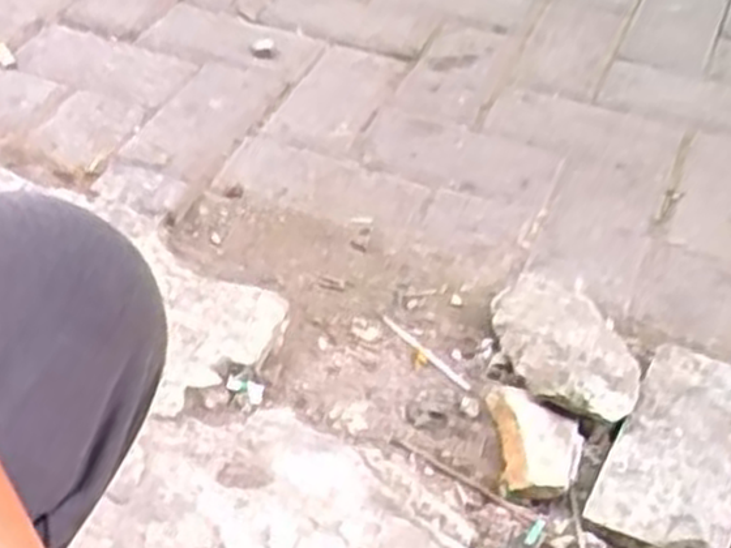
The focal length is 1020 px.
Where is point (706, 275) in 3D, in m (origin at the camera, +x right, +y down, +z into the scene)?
(0.301, 0.002, 0.909)

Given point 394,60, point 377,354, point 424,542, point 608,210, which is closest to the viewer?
point 424,542

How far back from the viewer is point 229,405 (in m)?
0.766

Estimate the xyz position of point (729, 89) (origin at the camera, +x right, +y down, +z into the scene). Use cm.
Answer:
(39.4, -20.0, 111.6)

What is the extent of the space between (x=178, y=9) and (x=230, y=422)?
2.072 feet

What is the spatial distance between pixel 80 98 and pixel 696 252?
2.052ft

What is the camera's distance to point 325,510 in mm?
677

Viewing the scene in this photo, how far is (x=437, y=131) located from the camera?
1.038 metres

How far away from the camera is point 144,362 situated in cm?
40.2

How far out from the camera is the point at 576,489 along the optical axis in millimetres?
752

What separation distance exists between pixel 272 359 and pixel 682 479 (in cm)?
32.1

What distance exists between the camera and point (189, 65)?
1.092 meters

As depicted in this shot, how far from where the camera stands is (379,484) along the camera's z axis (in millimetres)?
727

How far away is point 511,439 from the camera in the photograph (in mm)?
757

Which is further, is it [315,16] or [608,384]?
[315,16]

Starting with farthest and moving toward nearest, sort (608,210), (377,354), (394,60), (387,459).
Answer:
(394,60), (608,210), (377,354), (387,459)

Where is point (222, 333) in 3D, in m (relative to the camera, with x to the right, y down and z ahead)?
(-0.114, 0.047, 0.811)

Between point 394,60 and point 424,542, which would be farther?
point 394,60

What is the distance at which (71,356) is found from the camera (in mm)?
373

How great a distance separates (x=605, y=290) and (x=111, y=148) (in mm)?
488

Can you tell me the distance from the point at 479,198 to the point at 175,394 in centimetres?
36.5

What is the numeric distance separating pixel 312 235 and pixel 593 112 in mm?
359

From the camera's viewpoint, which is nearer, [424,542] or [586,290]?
[424,542]
